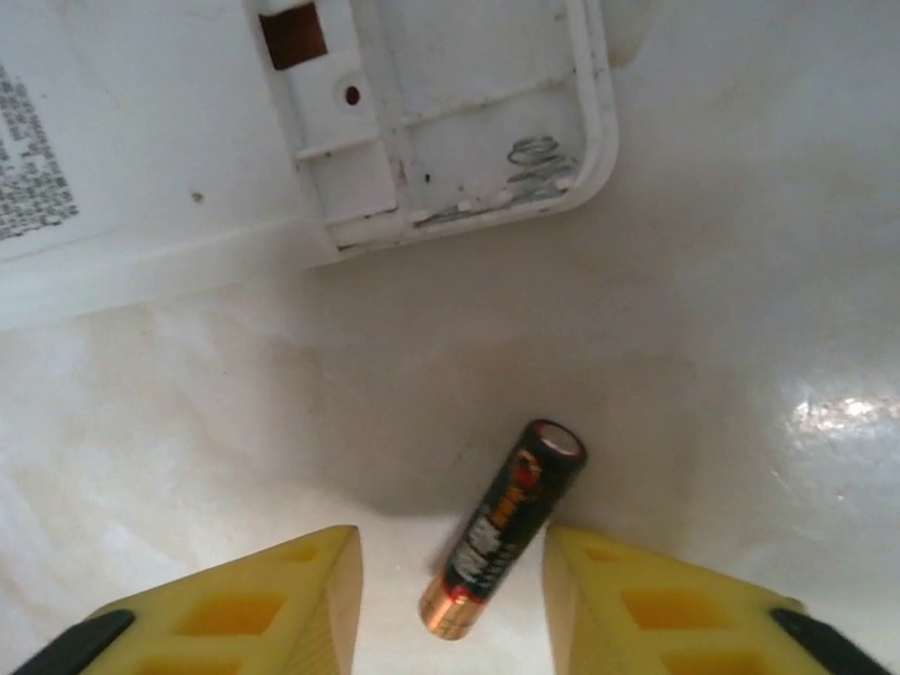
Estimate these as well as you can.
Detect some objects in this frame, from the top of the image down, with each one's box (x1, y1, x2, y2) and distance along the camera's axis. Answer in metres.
1. white plastic device: [0, 0, 617, 328]; 0.071 m
2. black and copper battery: [419, 419, 586, 640]; 0.082 m

